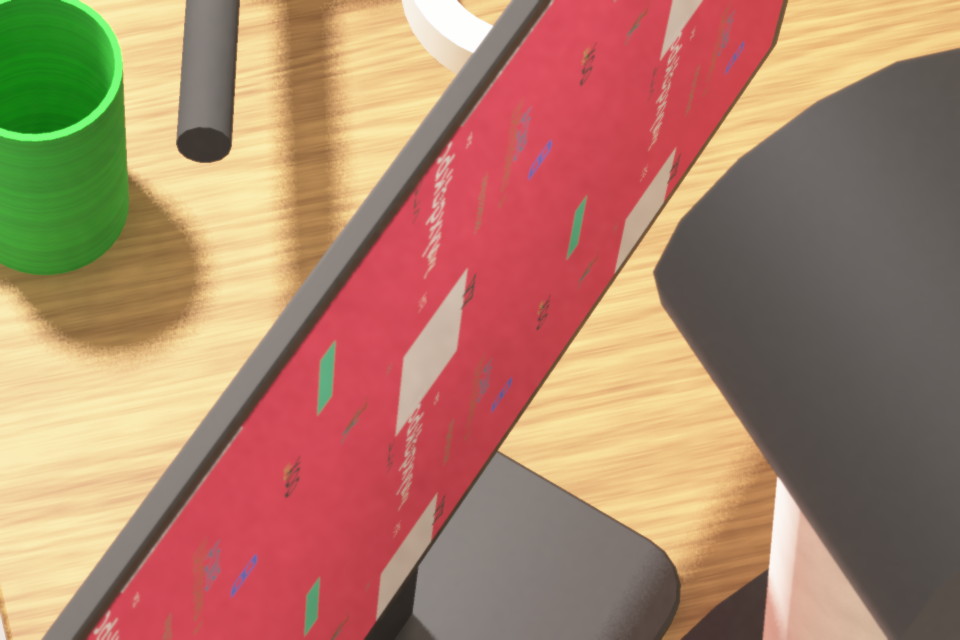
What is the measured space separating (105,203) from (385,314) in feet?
1.433

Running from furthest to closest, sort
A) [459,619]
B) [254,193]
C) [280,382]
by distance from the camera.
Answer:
[254,193] → [459,619] → [280,382]

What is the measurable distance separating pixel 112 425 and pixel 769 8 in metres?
0.328

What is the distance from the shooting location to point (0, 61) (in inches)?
58.07

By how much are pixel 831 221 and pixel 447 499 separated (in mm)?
464

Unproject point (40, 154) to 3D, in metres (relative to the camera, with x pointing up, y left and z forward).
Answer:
(0.066, 0.177, 1.419)

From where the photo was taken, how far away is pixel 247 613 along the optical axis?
111.1 cm

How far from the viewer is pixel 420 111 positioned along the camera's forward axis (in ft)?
5.119

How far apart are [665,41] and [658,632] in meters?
0.305

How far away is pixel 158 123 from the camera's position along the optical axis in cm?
154.9

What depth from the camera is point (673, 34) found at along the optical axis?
1.246 meters

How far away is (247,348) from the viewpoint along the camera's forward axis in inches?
59.11

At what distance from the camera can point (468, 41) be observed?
1.550 meters

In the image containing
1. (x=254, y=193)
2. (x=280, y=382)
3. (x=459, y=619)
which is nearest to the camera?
(x=280, y=382)

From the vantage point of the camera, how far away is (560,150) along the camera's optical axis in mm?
1174

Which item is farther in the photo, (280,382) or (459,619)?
(459,619)

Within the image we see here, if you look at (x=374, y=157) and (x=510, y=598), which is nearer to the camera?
(x=510, y=598)

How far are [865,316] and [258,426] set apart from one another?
0.676 ft

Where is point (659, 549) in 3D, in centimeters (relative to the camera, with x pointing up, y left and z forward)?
(-9.5, -7.4, 146.1)

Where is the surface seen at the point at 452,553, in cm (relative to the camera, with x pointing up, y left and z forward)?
(-9.6, 1.1, 145.4)

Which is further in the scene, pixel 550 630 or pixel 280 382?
pixel 550 630

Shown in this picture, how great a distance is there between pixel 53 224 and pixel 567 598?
0.867ft

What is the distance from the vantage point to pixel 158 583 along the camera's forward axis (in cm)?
98.7
